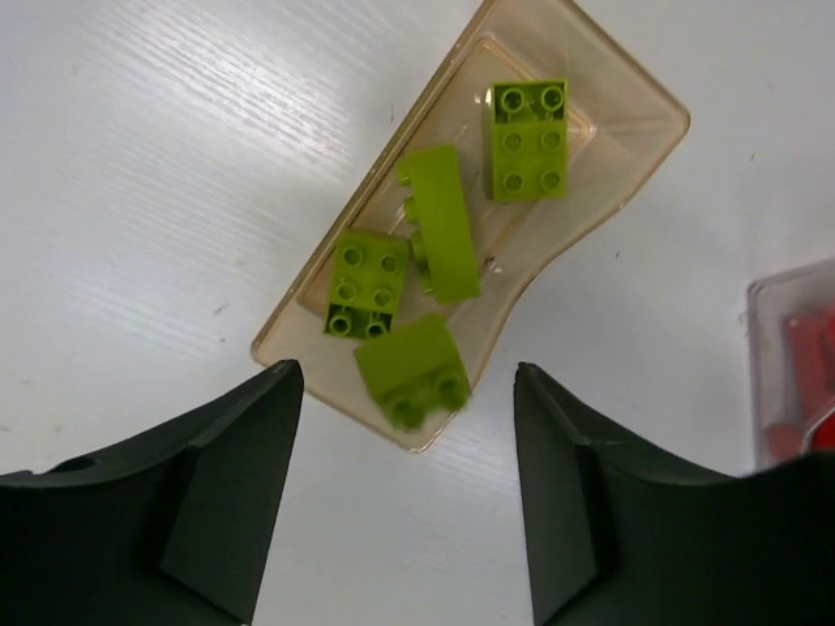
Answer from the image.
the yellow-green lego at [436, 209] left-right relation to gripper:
right
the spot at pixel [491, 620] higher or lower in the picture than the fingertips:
lower
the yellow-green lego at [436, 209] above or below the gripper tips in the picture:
above
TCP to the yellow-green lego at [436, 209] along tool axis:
82 mm
